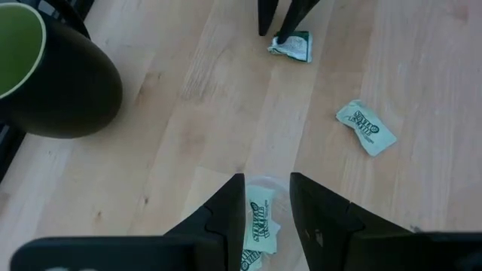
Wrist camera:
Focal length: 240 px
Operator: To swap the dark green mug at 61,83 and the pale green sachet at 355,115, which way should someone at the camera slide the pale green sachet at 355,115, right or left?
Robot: Left
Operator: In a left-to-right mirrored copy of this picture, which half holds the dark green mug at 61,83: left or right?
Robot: Right
